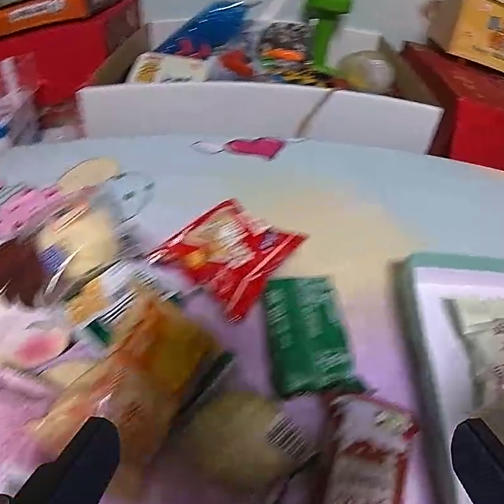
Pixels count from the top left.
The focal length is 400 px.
**Question:** In a mirrored copy of this image, which would be further right, the red packet @ column 225, row 251 or the green packet @ column 311, row 358?
**Answer:** the red packet

**Question:** If the arm picks up objects in order from the right of the image to the left, which does it grab first, the red packet @ column 225, row 251 or the green packet @ column 311, row 358?
**Answer:** the green packet

